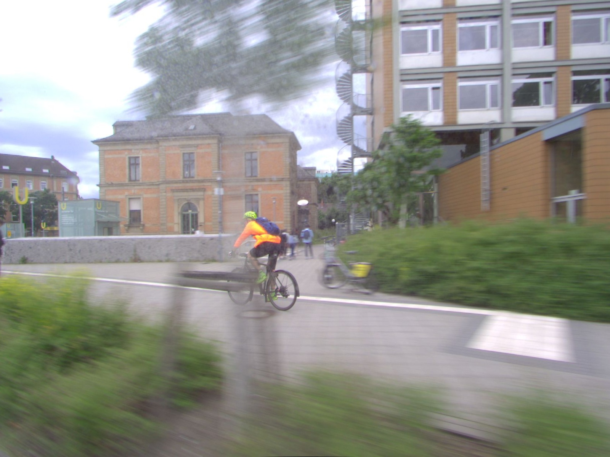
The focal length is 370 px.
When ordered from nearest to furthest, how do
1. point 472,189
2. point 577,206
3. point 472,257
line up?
point 472,257 → point 577,206 → point 472,189

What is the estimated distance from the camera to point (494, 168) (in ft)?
59.2

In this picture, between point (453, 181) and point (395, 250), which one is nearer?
point (395, 250)

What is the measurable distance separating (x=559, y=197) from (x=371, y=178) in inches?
339

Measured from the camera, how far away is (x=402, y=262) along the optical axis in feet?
27.9

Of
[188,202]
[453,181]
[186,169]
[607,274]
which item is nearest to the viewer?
[607,274]

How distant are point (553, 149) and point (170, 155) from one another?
108 feet

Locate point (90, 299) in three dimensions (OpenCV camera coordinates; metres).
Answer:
(-2.65, 0.84, 4.60)

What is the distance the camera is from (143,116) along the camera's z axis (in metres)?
2.41

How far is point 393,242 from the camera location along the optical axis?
921cm

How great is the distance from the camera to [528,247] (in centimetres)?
665

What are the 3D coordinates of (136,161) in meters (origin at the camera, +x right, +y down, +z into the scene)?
(-17.50, -6.69, 38.90)

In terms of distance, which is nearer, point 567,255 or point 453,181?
point 567,255

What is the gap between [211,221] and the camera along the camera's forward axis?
121ft

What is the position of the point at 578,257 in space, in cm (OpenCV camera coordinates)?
(447, 46, 612)

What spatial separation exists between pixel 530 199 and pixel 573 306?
36.5 feet

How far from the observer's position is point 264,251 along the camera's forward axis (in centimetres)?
658

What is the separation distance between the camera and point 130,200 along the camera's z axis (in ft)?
128

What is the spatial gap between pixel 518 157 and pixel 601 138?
13.9 ft

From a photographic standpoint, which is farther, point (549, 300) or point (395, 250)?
point (395, 250)

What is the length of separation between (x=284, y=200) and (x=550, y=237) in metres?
31.3

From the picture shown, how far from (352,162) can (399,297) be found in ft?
86.9

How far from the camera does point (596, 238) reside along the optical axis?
6328 millimetres
